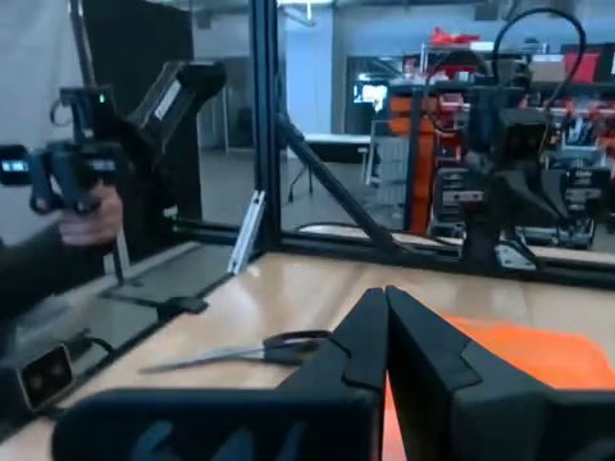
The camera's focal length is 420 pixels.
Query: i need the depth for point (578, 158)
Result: 1.842 m
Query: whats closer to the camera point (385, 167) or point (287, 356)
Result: point (287, 356)
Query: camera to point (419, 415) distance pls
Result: 0.071 m
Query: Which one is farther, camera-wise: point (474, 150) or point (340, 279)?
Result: point (340, 279)
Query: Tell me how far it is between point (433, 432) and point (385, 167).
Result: 2.754 m
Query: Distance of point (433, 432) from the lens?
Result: 0.064 m
